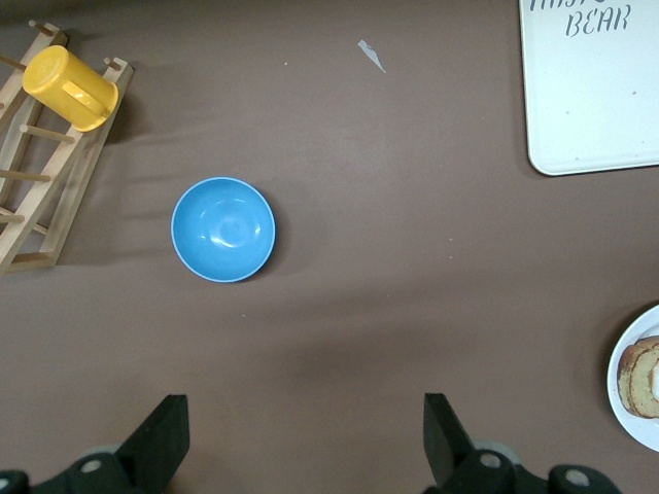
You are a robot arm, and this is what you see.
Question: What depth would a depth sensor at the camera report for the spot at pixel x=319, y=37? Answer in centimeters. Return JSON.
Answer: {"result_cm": 53.6}

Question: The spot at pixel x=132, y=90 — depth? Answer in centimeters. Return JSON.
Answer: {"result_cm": 55.0}

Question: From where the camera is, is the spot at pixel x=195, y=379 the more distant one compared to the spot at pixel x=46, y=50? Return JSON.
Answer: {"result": true}

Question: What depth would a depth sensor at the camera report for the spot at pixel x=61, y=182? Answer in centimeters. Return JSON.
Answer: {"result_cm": 50.7}

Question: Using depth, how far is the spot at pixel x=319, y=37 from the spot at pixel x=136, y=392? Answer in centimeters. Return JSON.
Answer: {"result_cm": 57.2}

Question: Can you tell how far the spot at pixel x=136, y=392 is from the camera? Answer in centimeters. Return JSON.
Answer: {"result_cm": 58.8}

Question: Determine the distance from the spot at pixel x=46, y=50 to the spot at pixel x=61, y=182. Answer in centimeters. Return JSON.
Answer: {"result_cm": 15.3}

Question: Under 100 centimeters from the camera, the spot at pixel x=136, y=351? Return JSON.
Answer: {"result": true}

